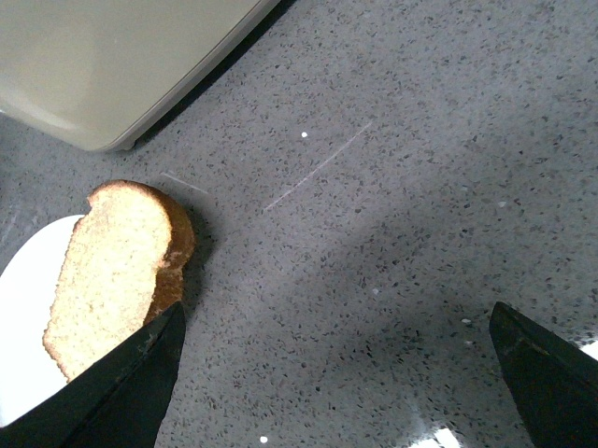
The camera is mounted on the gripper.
[request] Distance of the point at (43, 359) from the lens (millimeters)? A rough figure will do. Tell me briefly.
[reply] It's roughly 273 millimetres from the lens.
[request] Distance of the point at (103, 92) from the lens (millimeters)? A rough figure will do. Tell me briefly.
[reply] It's roughly 225 millimetres from the lens.
[request] Distance of the point at (482, 434) from the lens (millimeters)? A rough figure will do. Tell me briefly.
[reply] It's roughly 153 millimetres from the lens.
[request] Distance of the point at (187, 344) from the lens (millimeters)? A rough figure will do. Tell me briefly.
[reply] It's roughly 226 millimetres from the lens.
[request] Distance of the point at (137, 235) from the lens (millimeters)? A rough figure will do. Tell me briefly.
[reply] It's roughly 215 millimetres from the lens.
[request] Distance of the point at (67, 65) from the lens (millimeters)? A rough figure will do. Tell me briefly.
[reply] It's roughly 203 millimetres from the lens.
